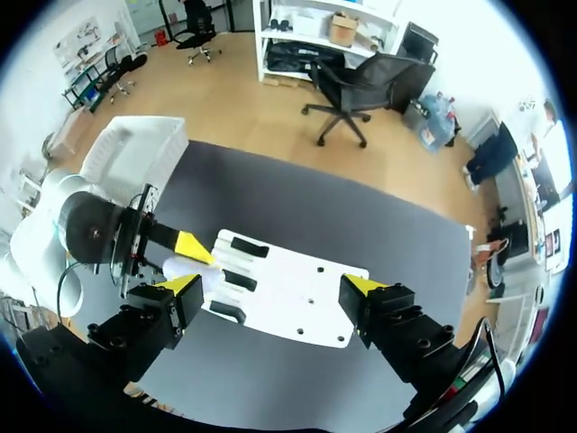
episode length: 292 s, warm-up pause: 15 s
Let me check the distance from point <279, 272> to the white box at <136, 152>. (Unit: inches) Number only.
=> 20.3
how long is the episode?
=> 292 s
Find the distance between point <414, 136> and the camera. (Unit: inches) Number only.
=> 56.1
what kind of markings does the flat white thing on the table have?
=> it has small dark round spots and a few dark elongated patches at one end.
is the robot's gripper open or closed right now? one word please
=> open
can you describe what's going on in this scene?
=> a robot gripper with yellow tips is over a dark grey table with a flat white panel on it. behind the table is a room with a light wood-look floor, office chairs and a shelf with stuff on it. someone is standing off to the right near a desk.
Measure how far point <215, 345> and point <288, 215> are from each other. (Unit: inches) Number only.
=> 11.7
